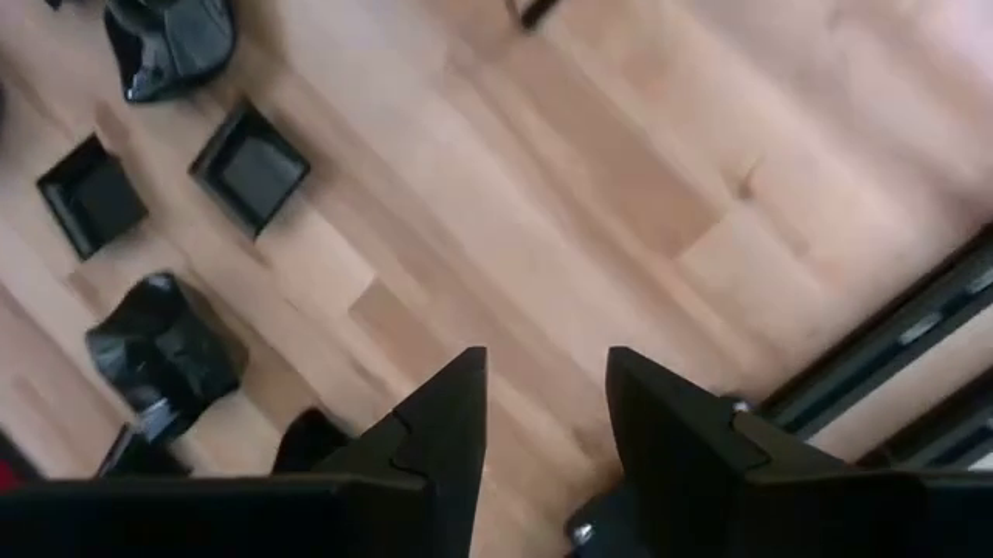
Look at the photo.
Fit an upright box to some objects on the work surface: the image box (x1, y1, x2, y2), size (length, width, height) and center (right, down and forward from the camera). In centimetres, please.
- crumpled black plastic bag: [85, 273, 244, 443], [8.8, 7.8, 3.9], [-20.3, 4.6, 32.5] cm

